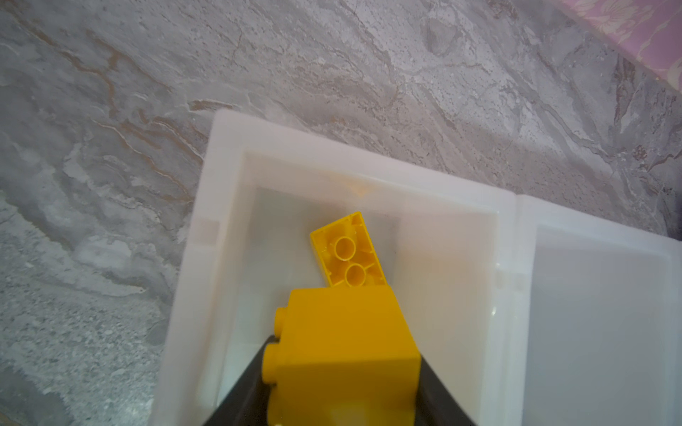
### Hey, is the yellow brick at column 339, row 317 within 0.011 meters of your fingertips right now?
no

